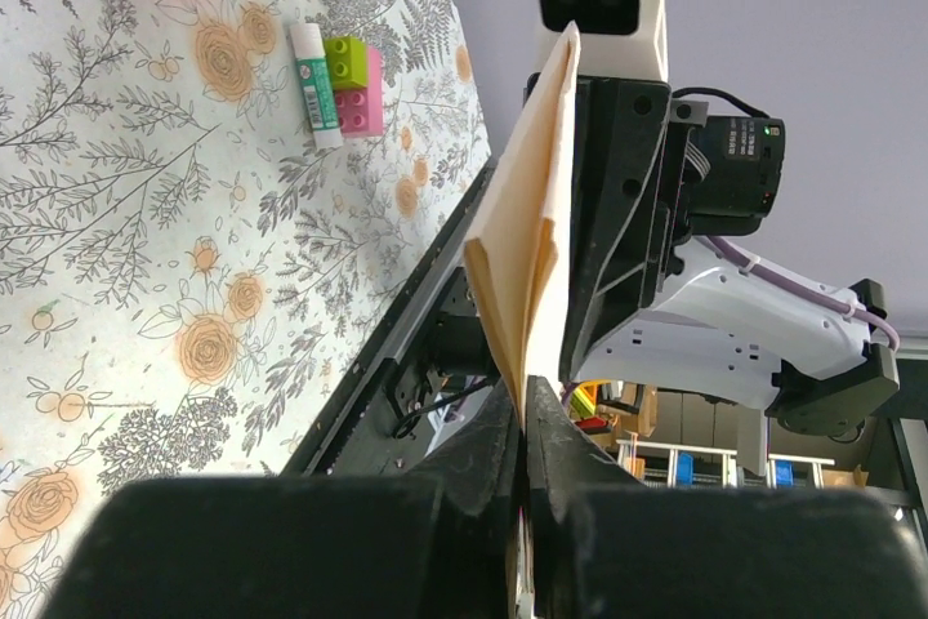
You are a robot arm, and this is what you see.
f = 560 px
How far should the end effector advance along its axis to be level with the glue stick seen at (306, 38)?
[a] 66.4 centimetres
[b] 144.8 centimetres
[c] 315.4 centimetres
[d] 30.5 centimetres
d
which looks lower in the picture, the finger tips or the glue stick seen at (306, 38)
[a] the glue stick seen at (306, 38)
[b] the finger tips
b
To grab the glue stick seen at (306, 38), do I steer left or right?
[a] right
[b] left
b
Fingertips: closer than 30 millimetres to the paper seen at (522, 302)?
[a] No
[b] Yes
a
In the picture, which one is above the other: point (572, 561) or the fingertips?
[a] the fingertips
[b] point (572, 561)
a
